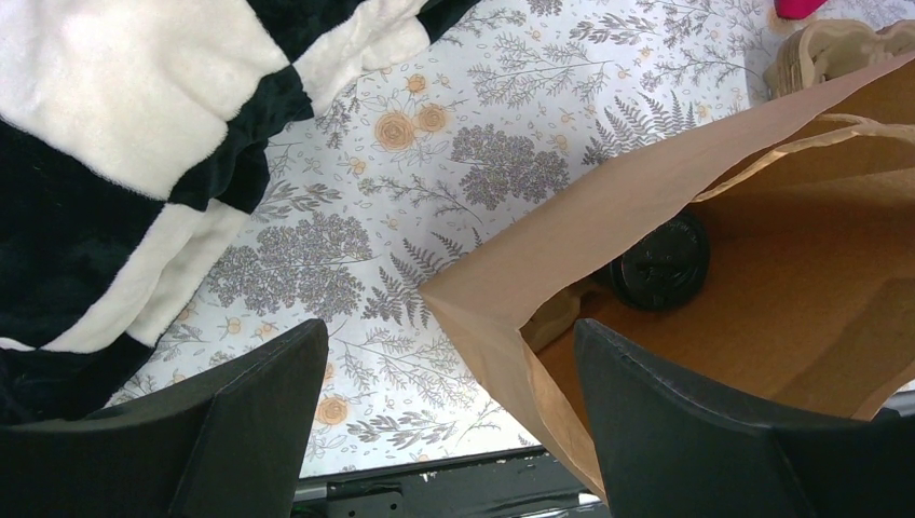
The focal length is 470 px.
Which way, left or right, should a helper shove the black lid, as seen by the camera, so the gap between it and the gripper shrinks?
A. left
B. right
A. left
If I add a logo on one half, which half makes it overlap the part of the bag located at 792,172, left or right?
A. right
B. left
A. right
